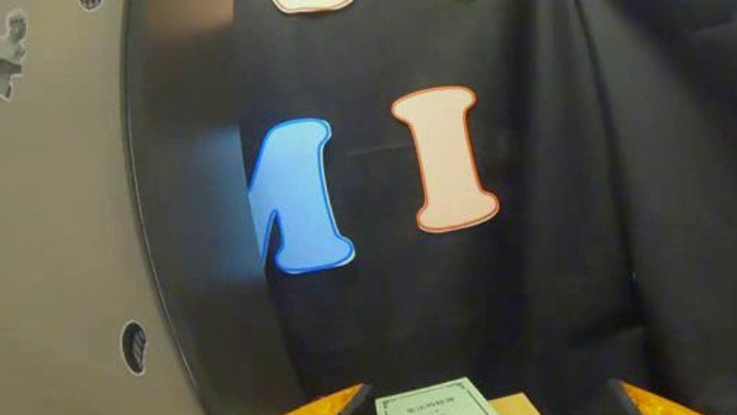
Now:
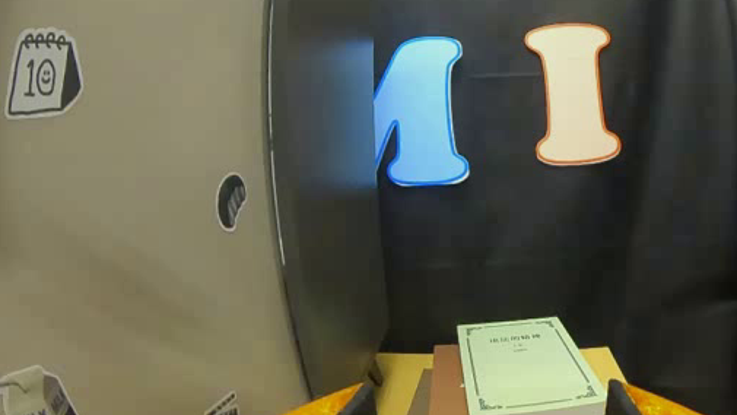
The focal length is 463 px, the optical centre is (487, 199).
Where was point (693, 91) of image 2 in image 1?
[563, 138]
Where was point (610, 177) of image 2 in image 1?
[493, 235]
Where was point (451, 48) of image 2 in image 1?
[319, 129]
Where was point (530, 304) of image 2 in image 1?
[437, 369]
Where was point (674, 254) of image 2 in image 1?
[569, 297]
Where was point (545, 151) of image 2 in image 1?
[425, 219]
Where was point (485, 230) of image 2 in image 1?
[380, 303]
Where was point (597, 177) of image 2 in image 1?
[480, 236]
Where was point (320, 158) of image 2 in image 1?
[205, 261]
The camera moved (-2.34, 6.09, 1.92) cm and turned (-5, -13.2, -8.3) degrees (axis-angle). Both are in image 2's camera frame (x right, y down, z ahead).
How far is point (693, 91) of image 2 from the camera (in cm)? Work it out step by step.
In image 1: (563, 138)
Lens distortion: too large to triangulate
Estimated depth ~ 80.5 cm
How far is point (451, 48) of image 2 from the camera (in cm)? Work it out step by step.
In image 1: (319, 129)
Lens distortion: too large to triangulate
Estimated depth ~ 80.9 cm
